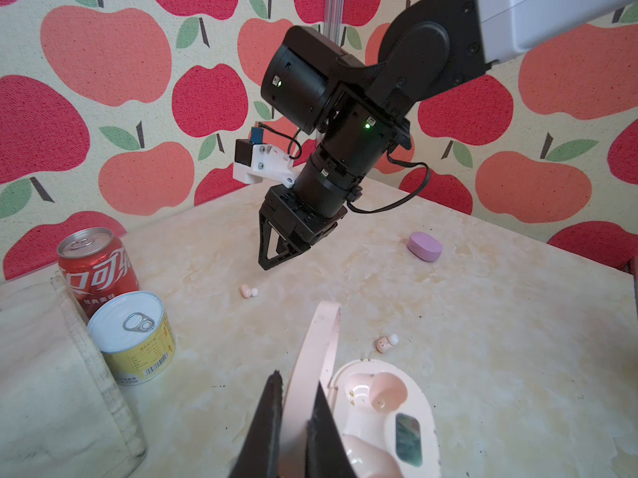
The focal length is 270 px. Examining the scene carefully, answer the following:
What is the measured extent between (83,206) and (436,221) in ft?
2.279

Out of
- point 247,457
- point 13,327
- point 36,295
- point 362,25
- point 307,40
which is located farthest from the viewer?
point 362,25

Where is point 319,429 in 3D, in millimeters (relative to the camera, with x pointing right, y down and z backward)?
(0, 45, -70)

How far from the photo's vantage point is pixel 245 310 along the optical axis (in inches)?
14.68

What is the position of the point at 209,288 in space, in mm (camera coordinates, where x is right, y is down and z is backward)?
(-169, 71, -395)

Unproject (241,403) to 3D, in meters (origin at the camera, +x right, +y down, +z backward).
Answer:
(-0.083, 0.163, -0.280)

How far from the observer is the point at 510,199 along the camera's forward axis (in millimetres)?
637

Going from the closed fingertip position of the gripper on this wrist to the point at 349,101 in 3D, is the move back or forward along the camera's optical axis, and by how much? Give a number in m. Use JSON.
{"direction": "forward", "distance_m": 0.111}

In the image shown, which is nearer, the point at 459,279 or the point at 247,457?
the point at 247,457

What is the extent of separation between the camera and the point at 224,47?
544 mm

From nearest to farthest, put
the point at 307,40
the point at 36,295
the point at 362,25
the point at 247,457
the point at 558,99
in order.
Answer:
the point at 247,457
the point at 307,40
the point at 36,295
the point at 558,99
the point at 362,25

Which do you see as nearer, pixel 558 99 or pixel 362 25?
pixel 558 99

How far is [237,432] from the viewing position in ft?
0.850

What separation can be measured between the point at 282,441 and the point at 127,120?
0.571 meters

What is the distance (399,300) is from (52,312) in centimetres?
45.3

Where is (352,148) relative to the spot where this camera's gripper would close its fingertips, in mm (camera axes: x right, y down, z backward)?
(35, -116, -118)

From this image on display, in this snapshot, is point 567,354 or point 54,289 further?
point 567,354

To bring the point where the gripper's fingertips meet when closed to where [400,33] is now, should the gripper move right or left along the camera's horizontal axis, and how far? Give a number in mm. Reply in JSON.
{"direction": "right", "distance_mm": 59}

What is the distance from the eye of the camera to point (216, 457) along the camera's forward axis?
242mm

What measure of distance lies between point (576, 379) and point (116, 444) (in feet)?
1.644

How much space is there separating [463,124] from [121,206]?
0.750 metres

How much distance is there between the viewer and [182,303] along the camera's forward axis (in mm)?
371

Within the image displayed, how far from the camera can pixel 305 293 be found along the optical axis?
0.407 meters

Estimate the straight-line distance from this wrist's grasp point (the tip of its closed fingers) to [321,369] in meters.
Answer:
0.016

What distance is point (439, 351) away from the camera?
14.03 inches

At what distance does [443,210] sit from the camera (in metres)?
0.646

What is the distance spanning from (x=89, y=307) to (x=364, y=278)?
1.232ft
